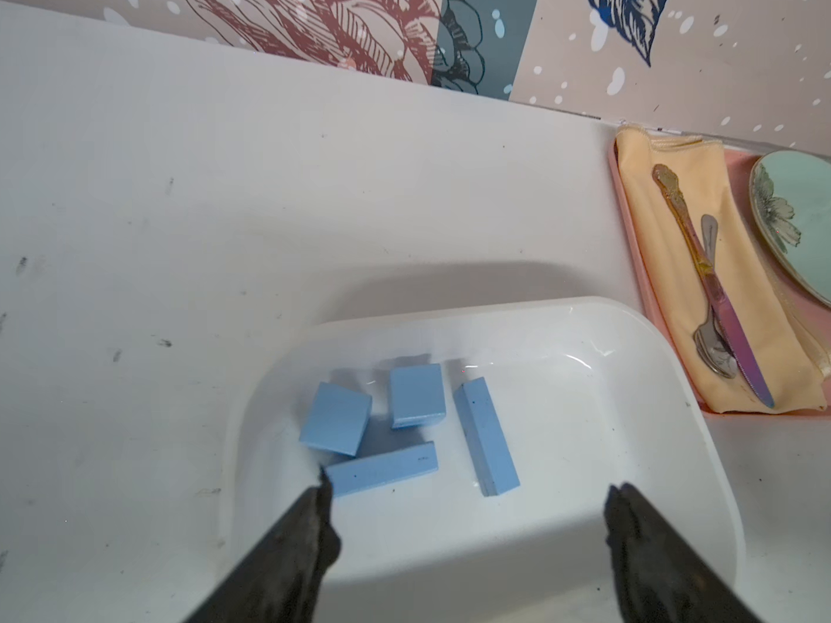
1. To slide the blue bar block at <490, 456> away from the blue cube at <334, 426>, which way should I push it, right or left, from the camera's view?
Right
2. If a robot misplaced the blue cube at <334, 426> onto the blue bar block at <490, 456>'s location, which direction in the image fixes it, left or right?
Left
